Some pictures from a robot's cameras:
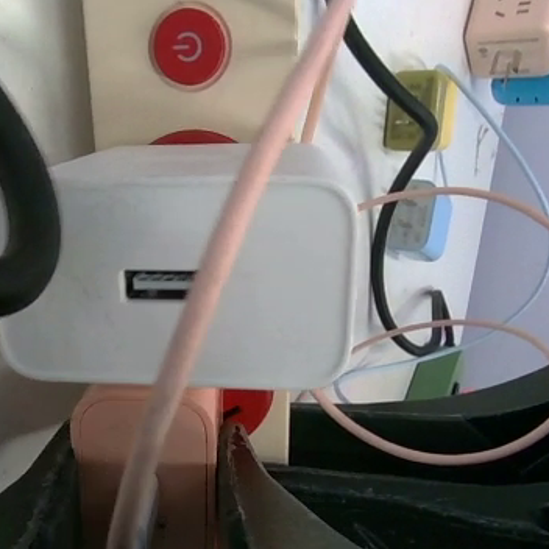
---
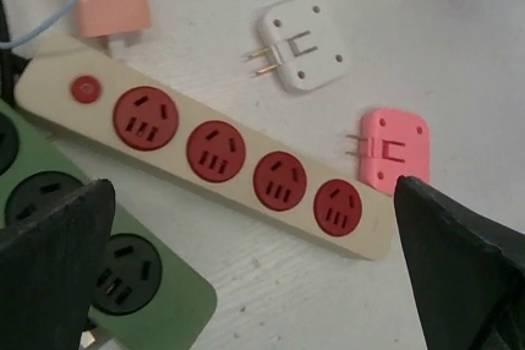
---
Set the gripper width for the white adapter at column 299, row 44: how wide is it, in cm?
Best guess: 5.7 cm.
